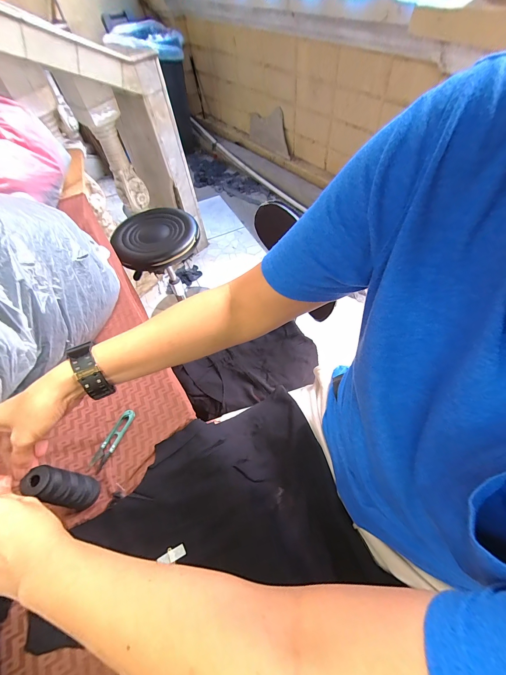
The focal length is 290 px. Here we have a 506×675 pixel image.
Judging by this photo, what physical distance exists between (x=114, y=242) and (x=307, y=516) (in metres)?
1.008

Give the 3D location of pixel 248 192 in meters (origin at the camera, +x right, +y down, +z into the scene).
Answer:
(-0.034, -1.001, 1.980)

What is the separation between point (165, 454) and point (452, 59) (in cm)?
149.2

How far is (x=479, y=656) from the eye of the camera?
125mm

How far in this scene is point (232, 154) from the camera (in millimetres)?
2090

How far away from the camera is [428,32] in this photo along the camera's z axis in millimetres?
967

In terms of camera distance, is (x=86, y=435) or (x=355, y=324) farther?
(x=355, y=324)

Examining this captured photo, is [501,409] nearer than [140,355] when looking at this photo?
Yes

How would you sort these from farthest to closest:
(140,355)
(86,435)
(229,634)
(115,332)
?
1. (115,332)
2. (86,435)
3. (140,355)
4. (229,634)

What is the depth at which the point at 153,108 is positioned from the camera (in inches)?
45.60

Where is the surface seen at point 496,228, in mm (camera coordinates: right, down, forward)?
(154, -69, 182)

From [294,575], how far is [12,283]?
1.830 feet

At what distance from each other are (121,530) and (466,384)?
1.440 ft

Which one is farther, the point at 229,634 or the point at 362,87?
the point at 362,87

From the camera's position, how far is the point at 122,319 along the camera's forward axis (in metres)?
0.610

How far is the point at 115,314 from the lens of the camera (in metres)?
0.617

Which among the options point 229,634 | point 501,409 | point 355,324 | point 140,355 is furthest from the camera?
point 355,324

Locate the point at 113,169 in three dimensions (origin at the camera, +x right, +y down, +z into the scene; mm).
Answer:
(-599, -723, 1238)

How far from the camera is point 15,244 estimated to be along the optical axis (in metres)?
0.419

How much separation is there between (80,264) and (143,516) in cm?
43.5

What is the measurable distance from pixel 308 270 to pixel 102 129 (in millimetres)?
1277

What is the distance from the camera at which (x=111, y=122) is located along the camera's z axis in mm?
1141

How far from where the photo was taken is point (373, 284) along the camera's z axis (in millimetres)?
272
